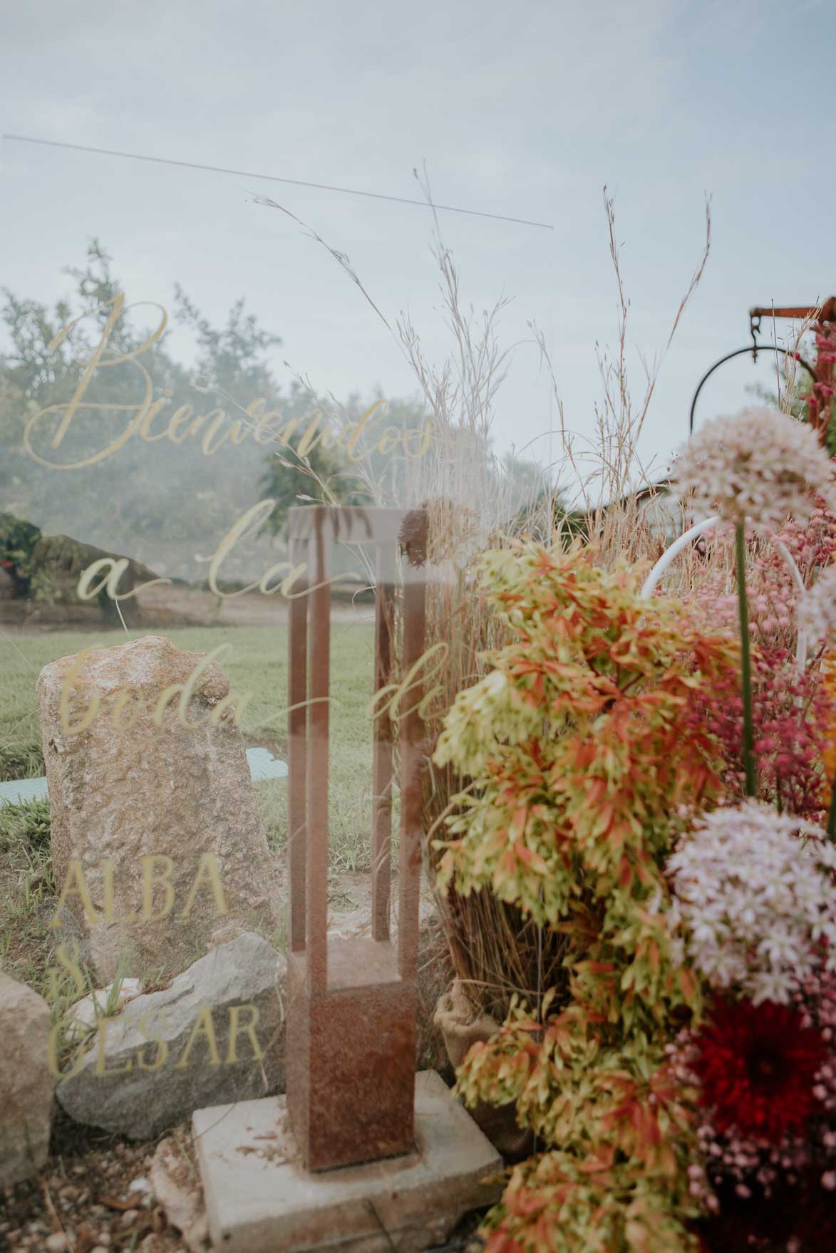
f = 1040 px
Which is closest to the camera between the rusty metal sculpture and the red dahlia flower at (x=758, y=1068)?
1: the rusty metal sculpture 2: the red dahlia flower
2
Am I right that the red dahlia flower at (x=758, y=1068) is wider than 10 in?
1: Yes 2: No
2
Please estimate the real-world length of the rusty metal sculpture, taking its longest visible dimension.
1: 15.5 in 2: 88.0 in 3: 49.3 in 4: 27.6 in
4
